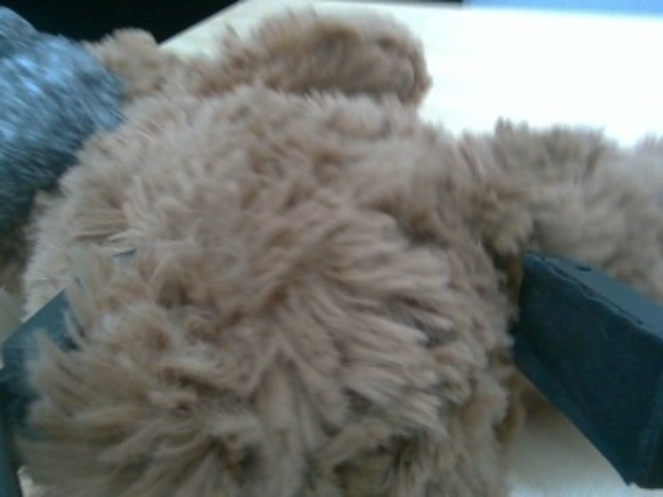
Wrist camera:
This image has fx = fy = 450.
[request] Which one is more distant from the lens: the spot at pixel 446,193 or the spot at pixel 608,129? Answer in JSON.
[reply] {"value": "spot at pixel 608,129"}
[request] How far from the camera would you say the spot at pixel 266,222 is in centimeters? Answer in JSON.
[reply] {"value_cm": 8.1}
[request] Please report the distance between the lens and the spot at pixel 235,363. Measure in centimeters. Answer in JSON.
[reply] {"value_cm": 7.1}
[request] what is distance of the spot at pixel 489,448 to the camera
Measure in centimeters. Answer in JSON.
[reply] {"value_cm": 7.8}
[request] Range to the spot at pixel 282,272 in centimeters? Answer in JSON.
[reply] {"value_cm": 7.6}
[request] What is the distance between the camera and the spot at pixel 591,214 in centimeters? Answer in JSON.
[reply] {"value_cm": 9.0}
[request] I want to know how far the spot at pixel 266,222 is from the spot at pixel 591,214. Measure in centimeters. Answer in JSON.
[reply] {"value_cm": 6.2}
